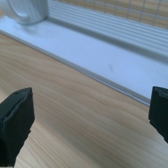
Give the 3D distance separating the surface at (100, 133) and the bench located at (46, 115).
Answer:
About 7.5 centimetres apart.
Give the 3D distance separating the surface at (101, 123) and the mug located at (24, 10).
Answer:
About 25.2 centimetres apart.
Give the 3D distance separating the surface at (141, 24) and the surface at (77, 135).
Answer:
About 24.5 centimetres apart.
Give the 3D distance separating the surface at (101, 79) and the surface at (14, 78).
Answer:
About 14.3 centimetres apart.
If I'm looking through this camera, how far away is the mug located at (24, 10)?
Answer:
It's 28.6 centimetres away.
When you look at this picture and think about how far things are from the camera, which would you say is nearer, the surface at (77, 135) or the surface at (98, 82)?
Answer:
The surface at (77, 135) is closer to the camera.
